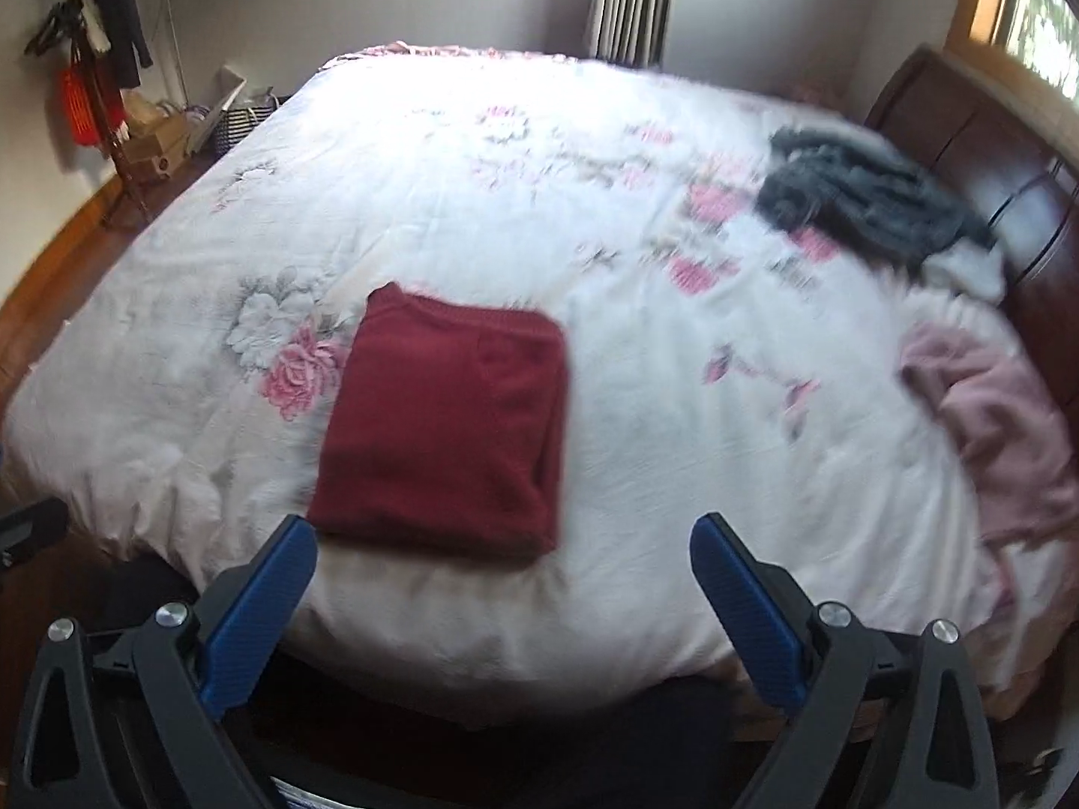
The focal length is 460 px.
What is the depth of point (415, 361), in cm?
50.0
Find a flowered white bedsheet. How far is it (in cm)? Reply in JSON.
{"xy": [733, 353], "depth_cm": 53.6}
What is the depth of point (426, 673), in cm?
35.0
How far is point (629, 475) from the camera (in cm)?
44.5
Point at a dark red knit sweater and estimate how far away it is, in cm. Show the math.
Position in the image: (442, 444)
Edge pixels: (335, 403), (561, 448)
Apparent size = √((561 - 335)² + (448 - 403)²) = 230 px
Physical size ≈ 23.8 cm
Distance = focal length · physical size / apparent size = 460 · 23.8 / 230 = 47.6 cm
